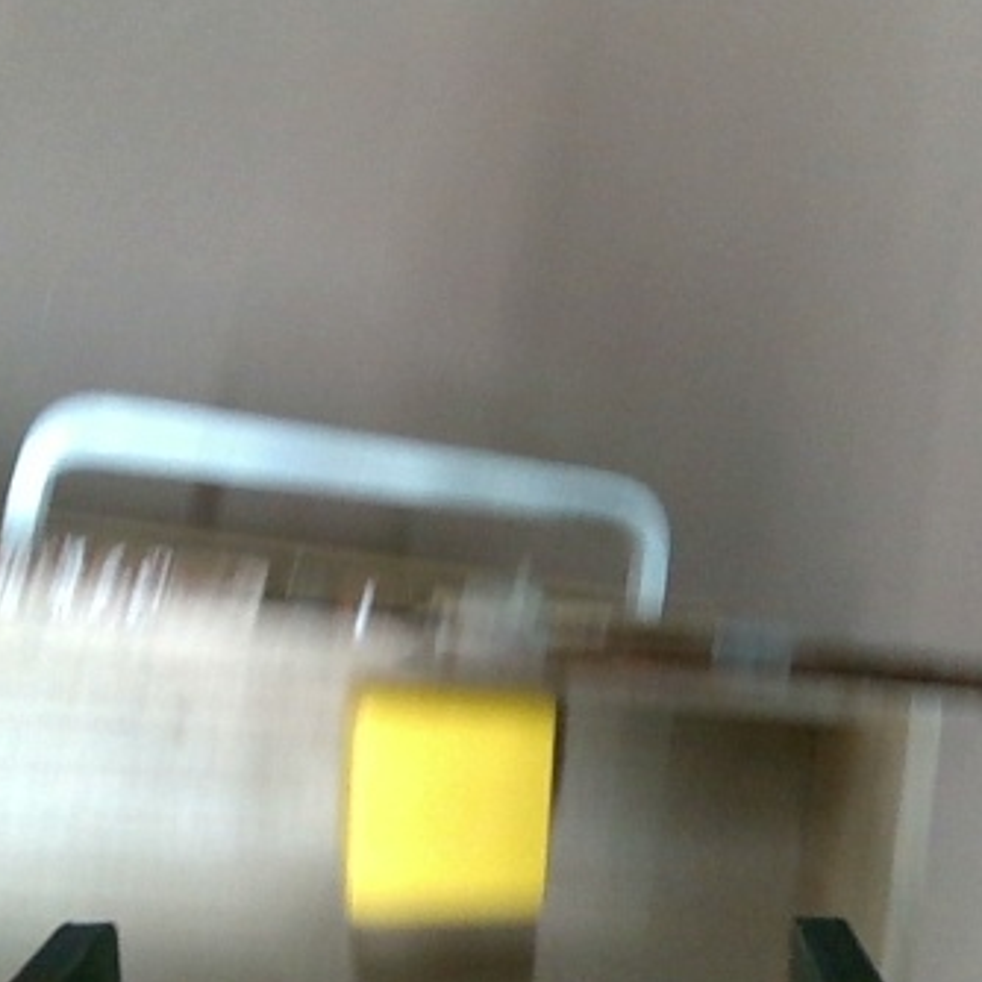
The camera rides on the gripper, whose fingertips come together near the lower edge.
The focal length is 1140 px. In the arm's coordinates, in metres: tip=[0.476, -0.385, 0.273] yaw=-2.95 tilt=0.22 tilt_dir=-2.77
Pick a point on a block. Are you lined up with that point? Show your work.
Block: at (445, 807)
Spot straight below the gripper: (378, 738)
Gap right in the image ≈ 0.017 m
Gap up in the image ≈ -0.020 m
Image right, in the arm's axes = (cos(yaw), sin(yaw)) = (cos(-2.95), sin(-2.95)) = (-0.982, -0.190)
Image up, in the arm's axes = (-sin(yaw), cos(yaw)) = (0.190, -0.982)
Move = gap right × image right + gap up × image up = 0.017 × (-0.982, -0.190) + (-0.020) × (0.190, -0.982) = (-0.020, 0.016) m
Target = tip + move = (0.476, -0.385) + (-0.020, 0.016) = (0.456, -0.369) m
Distance to move = √((-0.020)² + 0.016²) = 0.026 m
Lined up (within 0.02 m)? 0.026 ≥ 0.02, so no
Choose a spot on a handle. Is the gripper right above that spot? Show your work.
Handle: at (345, 460)
Spot straight below the gripper: (378, 738)
Gap right in the image ≈ 0.002 m
Gap up in the image ≈ 0.073 m
Image right, in the arm's axes = (cos(yaw), sin(yaw)) = (cos(-2.95), sin(-2.95)) = (-0.982, -0.190)
Image up, in the arm's axes = (-sin(yaw), cos(yaw)) = (0.190, -0.982)
Move = gap right × image right + gap up × image up = 0.002 × (-0.982, -0.190) + 0.073 × (0.190, -0.982) = (0.012, -0.072) m
Target = tip + move = (0.476, -0.385) + (0.012, -0.072) = (0.488, -0.457) m
Distance to move = √(0.012² + (-0.072)²) = 0.073 m
Lined up (within 0.02 m)? 0.073 ≥ 0.02, so no
